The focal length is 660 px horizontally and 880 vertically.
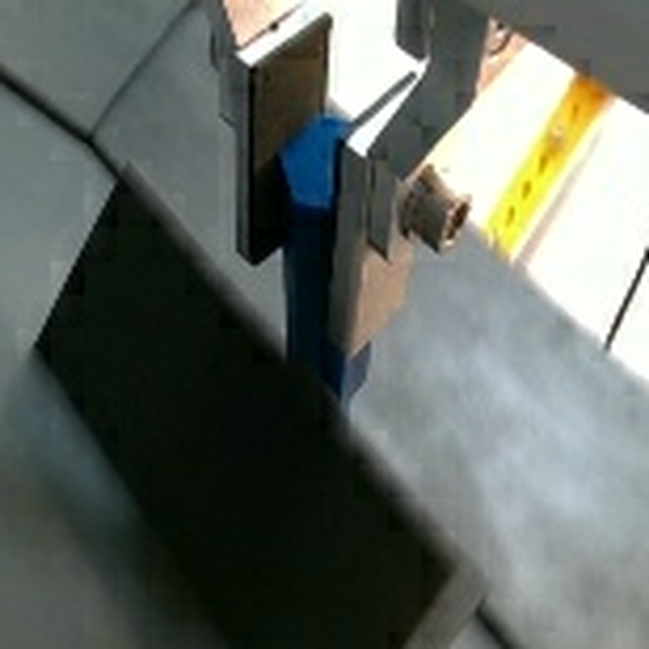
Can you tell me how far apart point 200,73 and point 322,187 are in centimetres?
47.6

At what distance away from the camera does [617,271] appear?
565 millimetres

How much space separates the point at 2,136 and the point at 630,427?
396mm

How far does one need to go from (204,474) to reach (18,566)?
0.167 ft

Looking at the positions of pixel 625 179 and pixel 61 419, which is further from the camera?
pixel 625 179

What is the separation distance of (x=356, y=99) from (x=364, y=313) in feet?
1.79

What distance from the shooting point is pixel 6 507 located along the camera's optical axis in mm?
123

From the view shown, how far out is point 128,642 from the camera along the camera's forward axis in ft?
0.40

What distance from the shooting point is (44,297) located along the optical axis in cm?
22.1

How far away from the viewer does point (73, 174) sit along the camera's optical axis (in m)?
0.40

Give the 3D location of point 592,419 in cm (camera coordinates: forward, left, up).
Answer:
(43.2, -17.0, -4.6)

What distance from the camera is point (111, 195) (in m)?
0.18

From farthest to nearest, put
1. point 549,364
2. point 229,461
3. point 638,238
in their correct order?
point 638,238 > point 549,364 > point 229,461

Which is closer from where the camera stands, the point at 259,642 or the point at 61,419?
the point at 259,642

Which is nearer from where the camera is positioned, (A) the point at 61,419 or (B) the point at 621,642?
(A) the point at 61,419

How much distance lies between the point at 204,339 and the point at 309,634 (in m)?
0.06

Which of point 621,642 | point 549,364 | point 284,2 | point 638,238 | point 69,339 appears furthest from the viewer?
point 638,238

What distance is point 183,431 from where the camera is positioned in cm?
16.1

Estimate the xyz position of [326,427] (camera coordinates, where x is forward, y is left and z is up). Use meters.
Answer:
(0.147, 0.000, -0.017)

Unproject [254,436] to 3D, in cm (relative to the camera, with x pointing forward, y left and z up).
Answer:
(15.3, 1.6, -2.0)

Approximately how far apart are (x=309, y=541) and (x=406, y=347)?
0.995 feet

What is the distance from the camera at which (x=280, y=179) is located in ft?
0.46

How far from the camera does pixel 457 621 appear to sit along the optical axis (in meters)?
0.20
